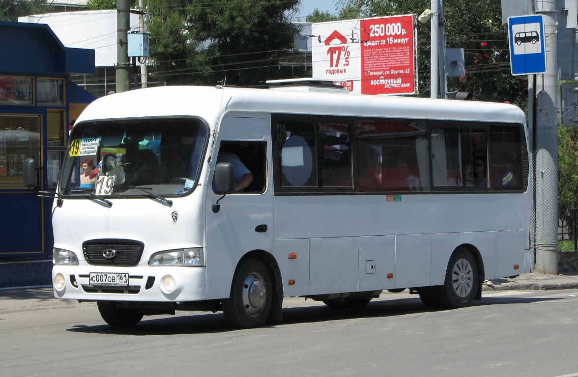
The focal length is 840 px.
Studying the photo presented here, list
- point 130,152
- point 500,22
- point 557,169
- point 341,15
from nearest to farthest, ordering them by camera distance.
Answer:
1. point 130,152
2. point 557,169
3. point 500,22
4. point 341,15

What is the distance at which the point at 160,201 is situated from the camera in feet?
29.7

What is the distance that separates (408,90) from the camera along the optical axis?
28484 mm

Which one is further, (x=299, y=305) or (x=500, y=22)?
(x=500, y=22)

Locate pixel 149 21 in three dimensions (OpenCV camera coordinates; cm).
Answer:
(-712, -852, 4288)

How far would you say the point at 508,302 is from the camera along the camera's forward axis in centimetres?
1334

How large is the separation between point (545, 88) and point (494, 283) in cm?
450

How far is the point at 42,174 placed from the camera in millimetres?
14234

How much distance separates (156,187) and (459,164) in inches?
200

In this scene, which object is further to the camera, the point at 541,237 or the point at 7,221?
the point at 541,237

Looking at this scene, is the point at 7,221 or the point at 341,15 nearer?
the point at 7,221

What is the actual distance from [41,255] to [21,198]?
3.35 feet

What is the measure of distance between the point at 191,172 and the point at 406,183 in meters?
3.64

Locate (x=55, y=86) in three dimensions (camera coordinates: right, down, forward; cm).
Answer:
(-404, -176, 1458)

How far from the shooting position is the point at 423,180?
11828mm

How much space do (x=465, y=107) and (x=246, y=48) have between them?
30269mm

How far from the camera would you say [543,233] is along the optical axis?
17.9 metres

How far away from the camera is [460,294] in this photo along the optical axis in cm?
1241

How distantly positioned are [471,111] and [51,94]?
23.3ft

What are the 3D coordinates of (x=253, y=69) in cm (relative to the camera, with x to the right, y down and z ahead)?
(-174, -589, 4181)

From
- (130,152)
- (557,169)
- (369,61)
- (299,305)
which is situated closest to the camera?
(130,152)

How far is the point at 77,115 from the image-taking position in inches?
613

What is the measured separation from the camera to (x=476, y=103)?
12.8m
